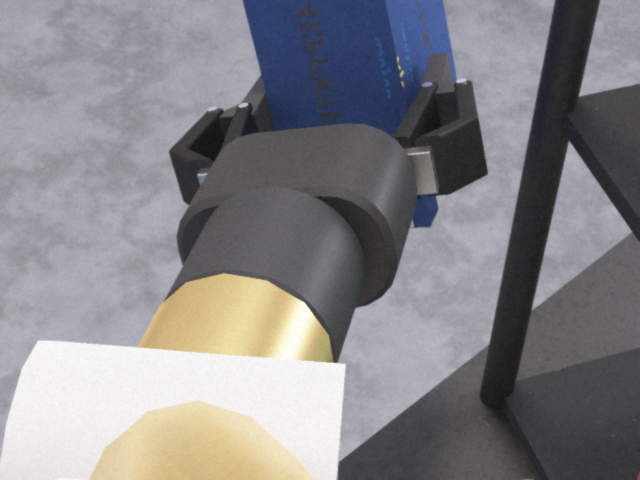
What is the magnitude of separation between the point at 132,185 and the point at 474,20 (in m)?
0.645

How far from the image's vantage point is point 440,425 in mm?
805

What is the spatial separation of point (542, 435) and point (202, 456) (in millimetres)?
502

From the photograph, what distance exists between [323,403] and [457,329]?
1.366 m

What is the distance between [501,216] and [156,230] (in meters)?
0.474

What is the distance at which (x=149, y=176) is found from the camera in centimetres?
190.7

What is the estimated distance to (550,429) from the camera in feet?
2.600

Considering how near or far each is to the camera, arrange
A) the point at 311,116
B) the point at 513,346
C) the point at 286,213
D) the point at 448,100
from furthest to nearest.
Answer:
the point at 513,346, the point at 311,116, the point at 448,100, the point at 286,213

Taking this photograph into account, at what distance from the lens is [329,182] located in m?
0.502

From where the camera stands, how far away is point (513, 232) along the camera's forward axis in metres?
0.713

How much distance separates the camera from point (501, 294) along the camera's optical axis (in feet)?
2.456

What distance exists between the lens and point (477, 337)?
1723 millimetres

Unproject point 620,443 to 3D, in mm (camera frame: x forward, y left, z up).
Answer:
(787, -174, -118)

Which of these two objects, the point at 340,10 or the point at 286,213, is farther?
the point at 340,10

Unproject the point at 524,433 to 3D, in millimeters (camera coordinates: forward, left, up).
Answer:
(790, -119, -113)

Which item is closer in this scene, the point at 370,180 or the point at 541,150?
the point at 370,180

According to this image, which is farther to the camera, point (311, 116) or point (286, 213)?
point (311, 116)

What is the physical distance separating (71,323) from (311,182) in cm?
126.0

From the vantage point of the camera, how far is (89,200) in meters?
1.870

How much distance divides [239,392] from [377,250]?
13.9cm

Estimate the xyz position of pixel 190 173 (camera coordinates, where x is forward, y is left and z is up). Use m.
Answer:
(0.581, 0.055, 0.028)

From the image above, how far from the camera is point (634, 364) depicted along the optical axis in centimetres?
82.8

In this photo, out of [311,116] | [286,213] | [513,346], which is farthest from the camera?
[513,346]
